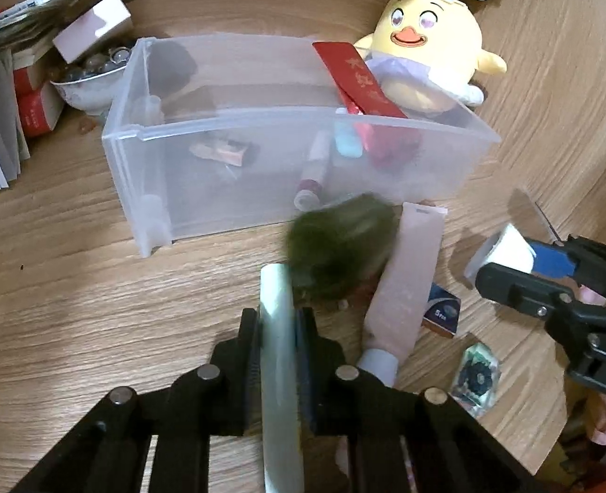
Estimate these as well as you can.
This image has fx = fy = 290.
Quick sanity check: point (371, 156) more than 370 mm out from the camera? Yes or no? no
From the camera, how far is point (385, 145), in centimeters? 14.5 cm
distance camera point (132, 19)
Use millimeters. 200 mm
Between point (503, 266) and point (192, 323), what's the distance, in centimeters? 15.2 cm
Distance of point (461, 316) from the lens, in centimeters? 16.1 cm
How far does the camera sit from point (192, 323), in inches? 5.0 in
